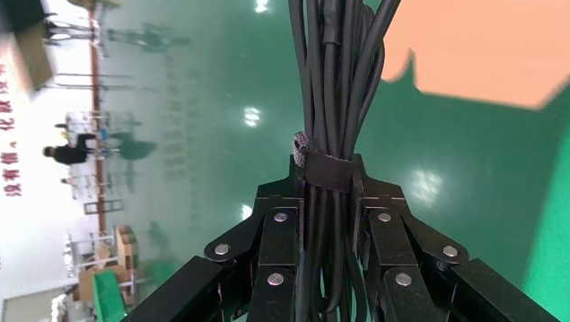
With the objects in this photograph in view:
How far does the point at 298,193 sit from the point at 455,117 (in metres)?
0.369

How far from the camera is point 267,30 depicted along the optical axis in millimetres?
780

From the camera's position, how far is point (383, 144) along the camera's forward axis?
21.54 inches

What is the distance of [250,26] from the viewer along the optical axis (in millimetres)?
833

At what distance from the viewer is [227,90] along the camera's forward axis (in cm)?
97.0

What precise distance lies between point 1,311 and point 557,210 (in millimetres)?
6545

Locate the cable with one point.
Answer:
[337, 58]

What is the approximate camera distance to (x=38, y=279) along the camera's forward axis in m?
5.586

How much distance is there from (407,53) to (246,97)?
462 mm

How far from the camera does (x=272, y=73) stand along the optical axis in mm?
782

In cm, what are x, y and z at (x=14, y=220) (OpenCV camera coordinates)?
(-352.0, 77.4, 524.2)

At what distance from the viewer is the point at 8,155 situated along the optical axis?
502.7 cm

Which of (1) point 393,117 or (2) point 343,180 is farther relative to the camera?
(1) point 393,117

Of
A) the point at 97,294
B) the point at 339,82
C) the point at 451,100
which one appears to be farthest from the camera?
the point at 97,294

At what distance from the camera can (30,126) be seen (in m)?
5.052

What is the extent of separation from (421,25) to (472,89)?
0.107m

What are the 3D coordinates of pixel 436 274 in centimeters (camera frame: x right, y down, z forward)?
(4.2, 3.1, 10.5)

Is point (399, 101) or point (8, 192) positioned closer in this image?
point (399, 101)
